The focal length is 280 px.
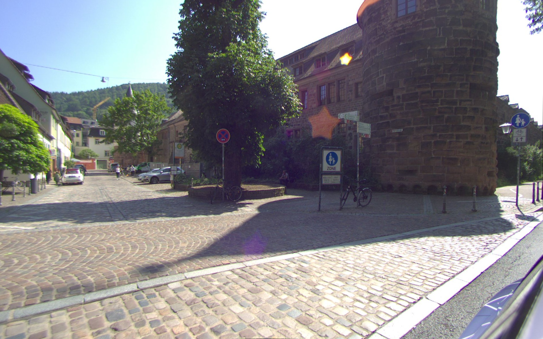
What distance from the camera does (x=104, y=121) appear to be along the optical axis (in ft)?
170

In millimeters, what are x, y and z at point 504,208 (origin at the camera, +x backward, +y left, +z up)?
(-10652, -8988, -1536)

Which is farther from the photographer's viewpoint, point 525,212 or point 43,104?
point 43,104

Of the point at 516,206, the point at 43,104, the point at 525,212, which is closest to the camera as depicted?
the point at 525,212

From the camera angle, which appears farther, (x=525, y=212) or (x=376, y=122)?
(x=376, y=122)

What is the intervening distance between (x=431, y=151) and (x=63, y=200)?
1846cm

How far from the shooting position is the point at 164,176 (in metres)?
30.0

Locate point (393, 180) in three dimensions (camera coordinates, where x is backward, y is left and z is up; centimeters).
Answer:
(-1598, -714, -77)

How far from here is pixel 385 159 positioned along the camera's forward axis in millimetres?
16320

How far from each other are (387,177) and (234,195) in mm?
9169

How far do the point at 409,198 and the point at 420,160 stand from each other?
318 centimetres

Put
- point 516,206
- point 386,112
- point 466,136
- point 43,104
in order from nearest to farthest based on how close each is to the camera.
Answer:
1. point 516,206
2. point 466,136
3. point 386,112
4. point 43,104

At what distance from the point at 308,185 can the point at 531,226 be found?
11205mm

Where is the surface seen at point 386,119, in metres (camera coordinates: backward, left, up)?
(-16.34, -6.90, 2.63)

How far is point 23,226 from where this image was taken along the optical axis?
6368 mm

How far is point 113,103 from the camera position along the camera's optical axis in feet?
173

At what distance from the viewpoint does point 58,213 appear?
8652 millimetres

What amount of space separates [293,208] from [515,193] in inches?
576

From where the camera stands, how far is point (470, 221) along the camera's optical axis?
7927mm

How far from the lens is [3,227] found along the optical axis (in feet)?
20.4

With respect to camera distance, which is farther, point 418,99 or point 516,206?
point 418,99

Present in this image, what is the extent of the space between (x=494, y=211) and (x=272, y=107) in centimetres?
891

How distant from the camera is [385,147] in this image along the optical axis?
16294 millimetres
